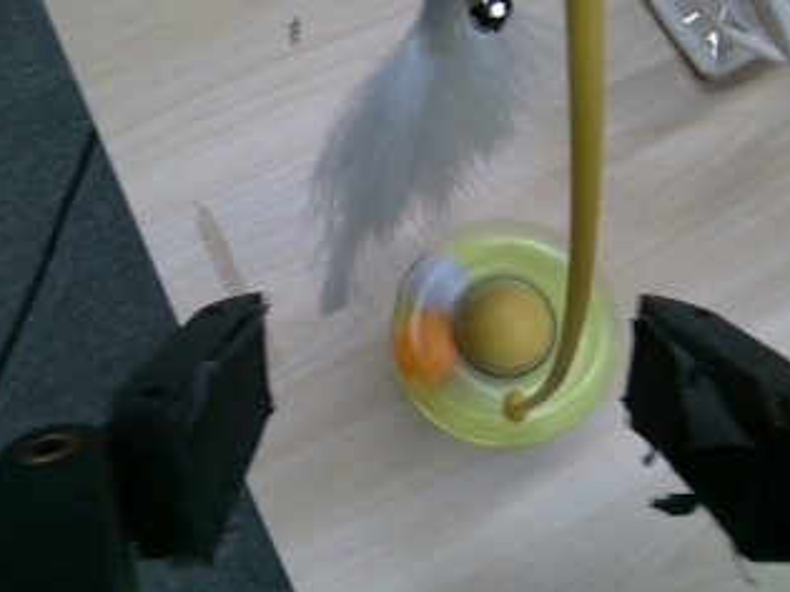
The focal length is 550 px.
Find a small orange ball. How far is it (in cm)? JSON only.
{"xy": [425, 339], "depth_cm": 20.2}
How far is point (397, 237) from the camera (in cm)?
26.5
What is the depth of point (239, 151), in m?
0.270
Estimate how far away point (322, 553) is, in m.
0.242
